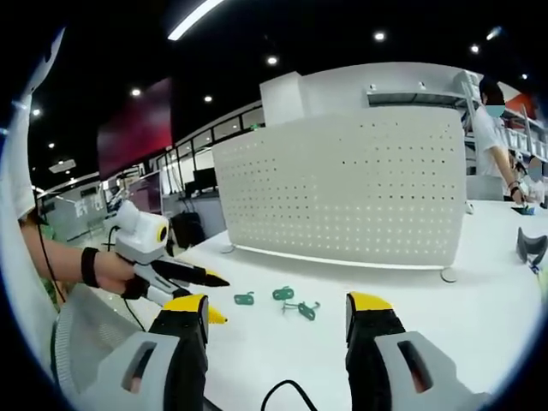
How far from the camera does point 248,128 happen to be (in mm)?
3743

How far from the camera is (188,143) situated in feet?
15.874

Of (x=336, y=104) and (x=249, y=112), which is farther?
(x=249, y=112)

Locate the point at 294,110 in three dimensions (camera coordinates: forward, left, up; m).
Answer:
(2.470, -0.262, 1.575)

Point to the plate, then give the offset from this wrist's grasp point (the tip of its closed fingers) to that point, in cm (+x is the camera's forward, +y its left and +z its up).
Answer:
(350, 193), offset (25.1, -15.2, 9.8)

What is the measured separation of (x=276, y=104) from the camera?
257.0cm

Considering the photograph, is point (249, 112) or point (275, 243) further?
point (249, 112)

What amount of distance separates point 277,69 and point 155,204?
3135 millimetres

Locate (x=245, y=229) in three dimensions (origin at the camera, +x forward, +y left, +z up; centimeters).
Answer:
(59.1, 10.5, -5.9)

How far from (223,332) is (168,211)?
5.063 m

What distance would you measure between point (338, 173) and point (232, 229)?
0.413 meters

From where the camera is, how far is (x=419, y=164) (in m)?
0.276

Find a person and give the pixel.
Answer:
(495, 142)

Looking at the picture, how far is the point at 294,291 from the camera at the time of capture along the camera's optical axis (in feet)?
1.145

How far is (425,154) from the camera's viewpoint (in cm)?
26.3

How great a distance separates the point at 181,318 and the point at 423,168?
42.9 centimetres

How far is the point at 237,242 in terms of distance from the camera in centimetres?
63.3

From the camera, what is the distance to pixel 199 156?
190.49 inches

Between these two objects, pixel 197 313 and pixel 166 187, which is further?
pixel 166 187
